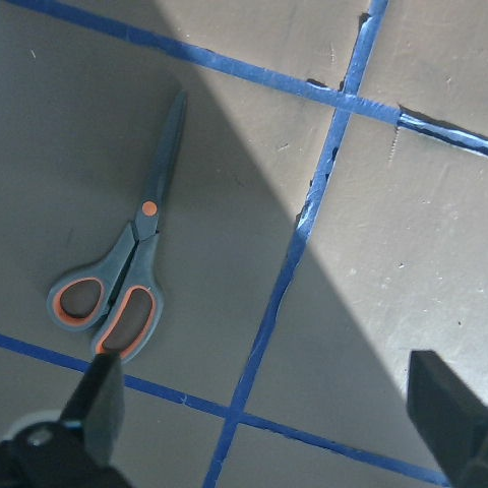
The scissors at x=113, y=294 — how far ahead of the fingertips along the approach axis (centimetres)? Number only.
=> 17.0
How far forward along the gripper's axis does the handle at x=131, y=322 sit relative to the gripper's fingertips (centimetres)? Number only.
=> 17.2
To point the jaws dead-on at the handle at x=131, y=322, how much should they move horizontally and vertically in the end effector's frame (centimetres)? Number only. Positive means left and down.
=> [8.6, 5.6]
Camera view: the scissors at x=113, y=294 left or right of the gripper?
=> left
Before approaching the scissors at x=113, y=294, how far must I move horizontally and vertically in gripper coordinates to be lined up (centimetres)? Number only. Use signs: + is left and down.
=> [9.8, 3.4]
